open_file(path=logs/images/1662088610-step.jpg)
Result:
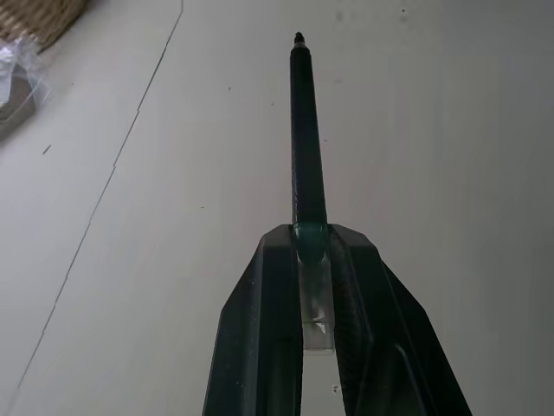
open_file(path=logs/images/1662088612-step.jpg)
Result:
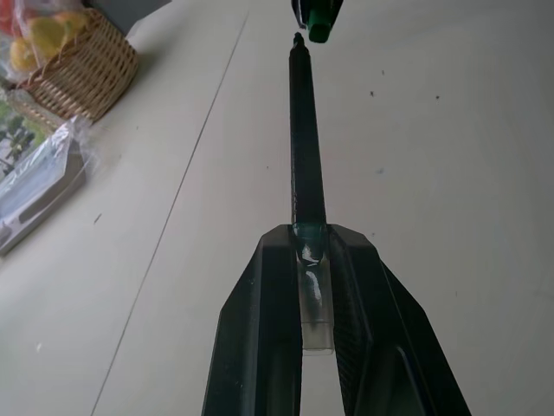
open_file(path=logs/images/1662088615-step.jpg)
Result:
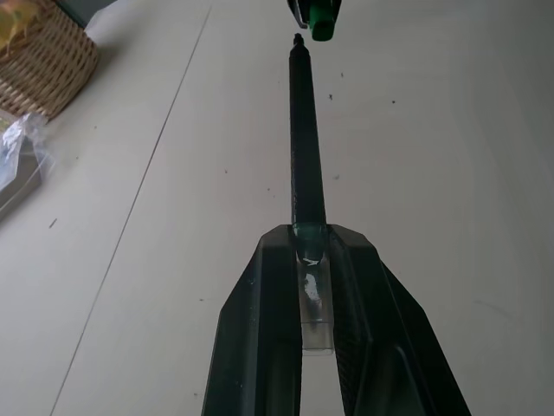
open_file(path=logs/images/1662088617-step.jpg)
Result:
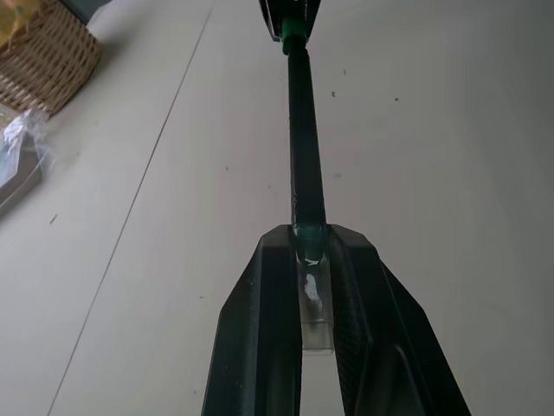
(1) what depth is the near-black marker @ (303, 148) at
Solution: Roughly 4.3 inches
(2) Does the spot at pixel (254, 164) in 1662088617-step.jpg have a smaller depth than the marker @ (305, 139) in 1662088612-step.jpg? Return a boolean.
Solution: False
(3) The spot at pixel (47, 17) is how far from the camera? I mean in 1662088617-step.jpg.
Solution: Roughly 16.0 inches
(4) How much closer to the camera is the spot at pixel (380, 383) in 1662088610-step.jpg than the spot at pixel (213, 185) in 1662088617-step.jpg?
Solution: 7.3 inches
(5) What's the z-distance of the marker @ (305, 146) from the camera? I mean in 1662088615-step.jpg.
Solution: Roughly 4.3 inches
